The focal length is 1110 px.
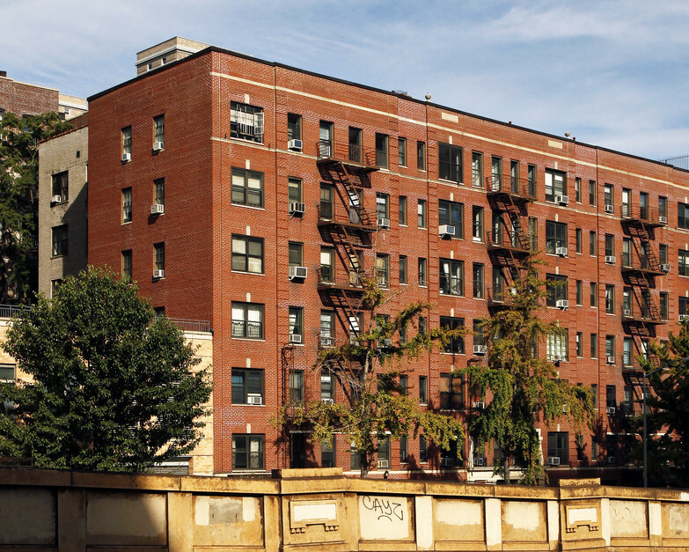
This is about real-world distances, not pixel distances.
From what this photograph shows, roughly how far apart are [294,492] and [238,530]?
1.38 m

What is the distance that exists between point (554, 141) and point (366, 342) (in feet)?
78.9

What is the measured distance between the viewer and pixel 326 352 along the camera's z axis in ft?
189

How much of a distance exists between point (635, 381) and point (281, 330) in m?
31.1

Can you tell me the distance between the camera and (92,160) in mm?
65067

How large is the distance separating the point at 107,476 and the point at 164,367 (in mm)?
25836

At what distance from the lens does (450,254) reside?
2662 inches

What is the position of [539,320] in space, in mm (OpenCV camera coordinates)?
(11138, 2509, 62800)

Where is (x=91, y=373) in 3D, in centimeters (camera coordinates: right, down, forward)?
(-995, 384, 4393)

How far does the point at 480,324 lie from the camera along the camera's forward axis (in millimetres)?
62709

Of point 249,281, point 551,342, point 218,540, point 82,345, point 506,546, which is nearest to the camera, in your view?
point 218,540

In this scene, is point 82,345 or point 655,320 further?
point 655,320

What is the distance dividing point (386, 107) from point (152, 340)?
1004 inches

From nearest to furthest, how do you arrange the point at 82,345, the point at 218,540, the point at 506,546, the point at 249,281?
the point at 218,540, the point at 506,546, the point at 82,345, the point at 249,281

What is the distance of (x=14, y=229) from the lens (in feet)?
234

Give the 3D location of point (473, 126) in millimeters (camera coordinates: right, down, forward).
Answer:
(8144, -9419, 69524)

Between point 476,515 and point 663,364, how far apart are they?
2000 inches

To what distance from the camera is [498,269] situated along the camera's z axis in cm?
7068

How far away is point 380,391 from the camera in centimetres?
5679

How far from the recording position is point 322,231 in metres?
61.6

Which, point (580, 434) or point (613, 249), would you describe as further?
point (613, 249)

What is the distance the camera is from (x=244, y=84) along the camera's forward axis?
58.7 metres

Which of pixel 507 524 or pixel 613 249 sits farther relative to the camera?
pixel 613 249
